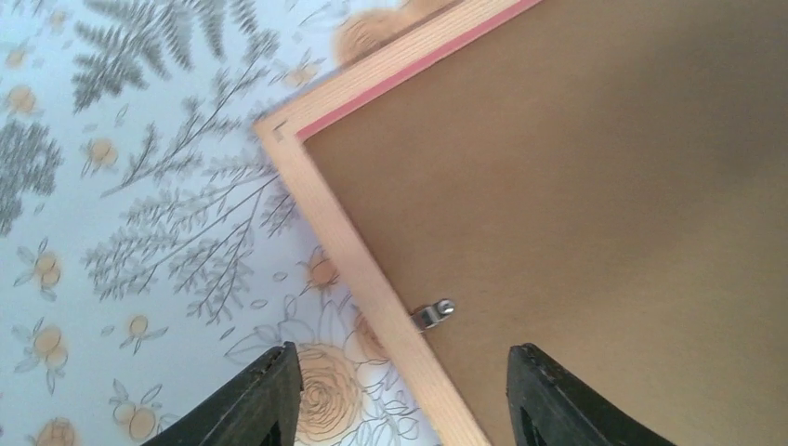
Aligning with the brown backing board at 557,180. Lateral correction? Vertical correction?
(a) right 73 millimeters, up 9 millimeters
(b) left 73 millimeters, up 9 millimeters
Answer: (a) right 73 millimeters, up 9 millimeters
How far ahead of your fingertips is the small metal clip, counting only the way the gripper faces?
(a) 72 millimeters
(b) 233 millimeters
(c) 130 millimeters
(d) 40 millimeters
Answer: (a) 72 millimeters
How far to the side of the end effector does the small metal clip lie? Use mm.
Answer: Right 13 millimeters.
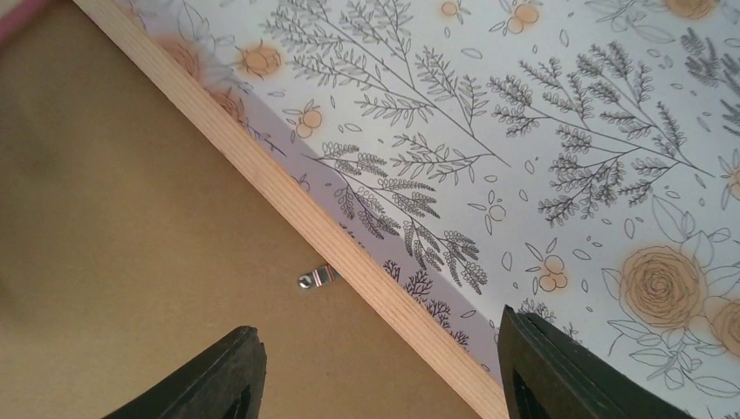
How far ahead of your fingertips is the small metal clip, counting only the way the gripper faces?
(a) 108 millimeters
(b) 73 millimeters
Answer: (b) 73 millimeters
How far to the side of the end effector does the small metal clip lie?
(a) right 26 millimeters
(b) left 26 millimeters
Answer: (b) left 26 millimeters
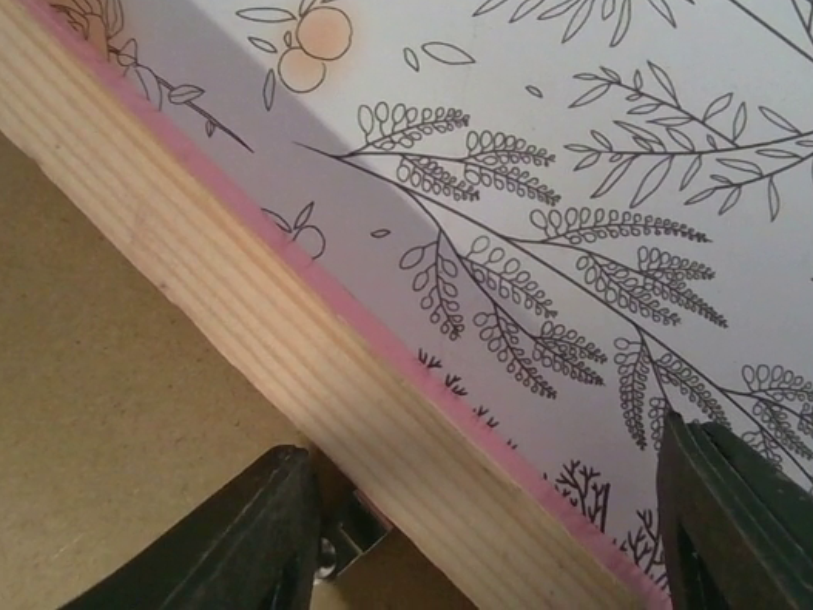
How far to the side of the end effector does the small metal clip lie? Use mm.
Answer: Left 20 millimeters.
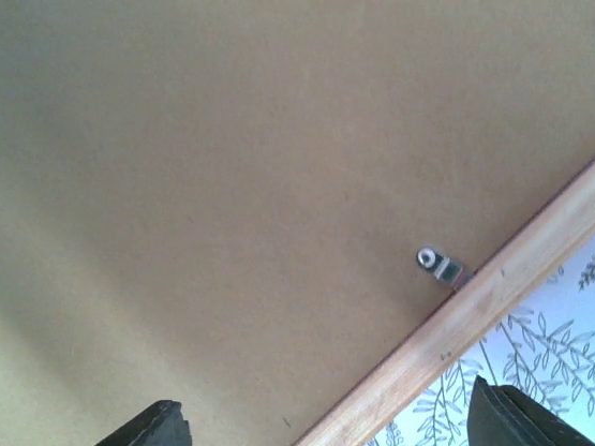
How far to the side of the end effector does the small metal clip lie?
(a) left 41 millimeters
(b) right 41 millimeters
Answer: (b) right 41 millimeters
